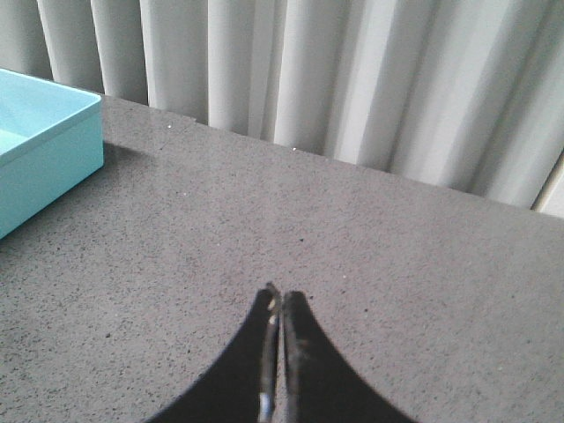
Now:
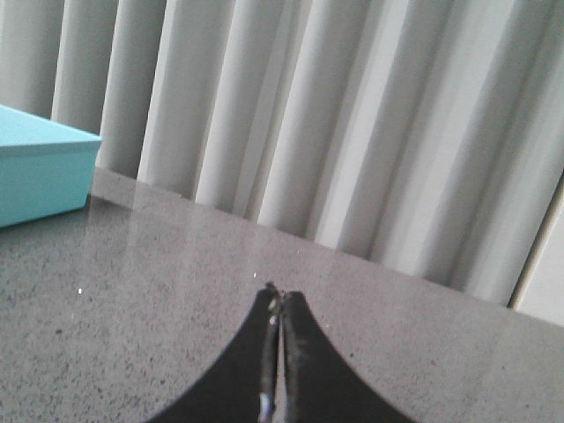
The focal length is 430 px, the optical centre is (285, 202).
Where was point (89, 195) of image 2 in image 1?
[105, 144]
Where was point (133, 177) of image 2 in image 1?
[144, 104]
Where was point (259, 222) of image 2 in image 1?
[276, 142]
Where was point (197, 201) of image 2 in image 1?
[212, 125]
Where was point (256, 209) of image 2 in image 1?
[273, 127]
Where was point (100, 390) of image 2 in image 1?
[151, 393]
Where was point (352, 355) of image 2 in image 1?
[366, 310]
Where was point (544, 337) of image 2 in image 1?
[563, 246]
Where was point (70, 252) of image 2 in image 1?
[102, 232]
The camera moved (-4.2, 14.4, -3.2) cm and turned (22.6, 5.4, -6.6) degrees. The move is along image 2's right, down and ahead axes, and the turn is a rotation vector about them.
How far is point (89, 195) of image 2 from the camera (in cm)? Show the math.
Match in image 1: (105, 144)
Lens distortion: small
With the camera's turn undone = (105, 144) rotated by (-22.6, -5.4, 6.6) degrees = (50, 293)
Shift in y = 293 - 195 = 98 px
Pixels from centre = 293 - 202 = 91 px
Depth = (focal length · move down - pixels from centre · move ahead) / shift = (430 · 14.4 - 91 · (-3.2)) / 98 = (6192 - (-291.2)) / 98 = 6483.2 / 98 = 66.2 cm
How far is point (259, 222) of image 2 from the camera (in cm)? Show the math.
Match in image 1: (276, 142)
Lens distortion: small
With the camera's turn undone = (276, 142) rotated by (-22.6, -5.4, 6.6) degrees = (231, 311)
Shift in y = 311 - 222 = 89 px
Pixels from centre = 311 - 202 = 109 px
Depth = (focal length · move down - pixels from centre · move ahead) / shift = (430 · 14.4 - 109 · (-3.2)) / 89 = (6192 - (-348.8)) / 89 = 6540.8 / 89 = 73.5 cm
